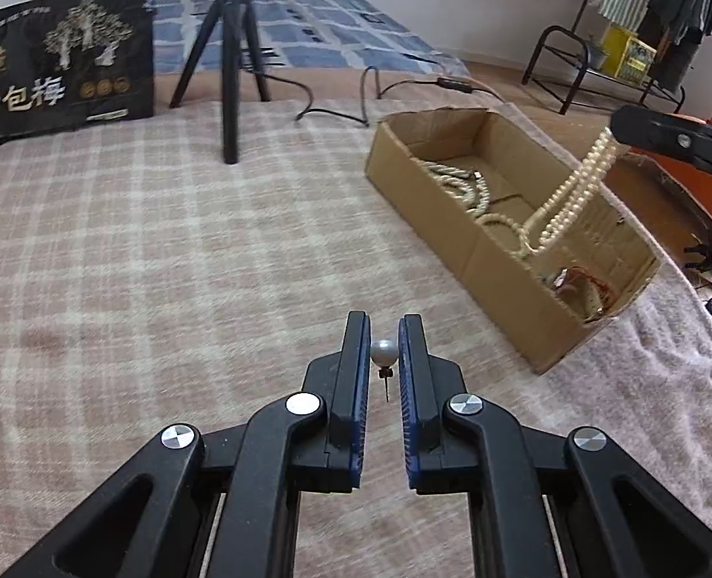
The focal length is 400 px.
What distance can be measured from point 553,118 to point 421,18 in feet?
2.552

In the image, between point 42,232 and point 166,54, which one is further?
point 166,54

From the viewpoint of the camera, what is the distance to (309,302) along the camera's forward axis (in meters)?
0.277

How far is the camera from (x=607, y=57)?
5.056ft

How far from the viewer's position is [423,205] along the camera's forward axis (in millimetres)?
319

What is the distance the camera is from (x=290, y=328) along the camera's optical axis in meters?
0.261

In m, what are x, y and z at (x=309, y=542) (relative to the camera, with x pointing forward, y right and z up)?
(0.181, -0.026, -0.134)

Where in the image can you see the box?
(445, 189)

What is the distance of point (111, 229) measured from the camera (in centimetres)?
27.4

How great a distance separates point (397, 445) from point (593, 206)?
30.2 cm

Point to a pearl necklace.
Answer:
[569, 194]

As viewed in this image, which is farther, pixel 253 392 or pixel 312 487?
pixel 253 392

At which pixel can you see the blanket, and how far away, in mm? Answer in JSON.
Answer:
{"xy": [118, 234], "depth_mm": 272}

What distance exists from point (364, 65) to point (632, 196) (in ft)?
3.944

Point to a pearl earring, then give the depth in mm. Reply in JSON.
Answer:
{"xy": [382, 352], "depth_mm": 124}

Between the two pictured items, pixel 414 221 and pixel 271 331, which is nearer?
pixel 271 331

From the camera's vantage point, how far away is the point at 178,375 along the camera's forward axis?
22.2 cm

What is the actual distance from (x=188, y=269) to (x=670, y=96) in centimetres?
318.7

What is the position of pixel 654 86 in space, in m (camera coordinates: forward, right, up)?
(1.816, 1.916, 1.213)

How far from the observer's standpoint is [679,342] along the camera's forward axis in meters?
0.324

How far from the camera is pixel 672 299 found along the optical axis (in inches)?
14.14
